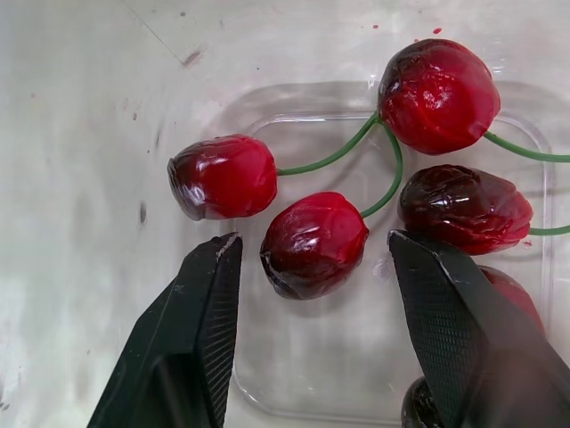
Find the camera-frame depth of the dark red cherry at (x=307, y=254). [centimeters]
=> 8.8
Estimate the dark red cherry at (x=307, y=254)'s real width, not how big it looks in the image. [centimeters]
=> 2.9
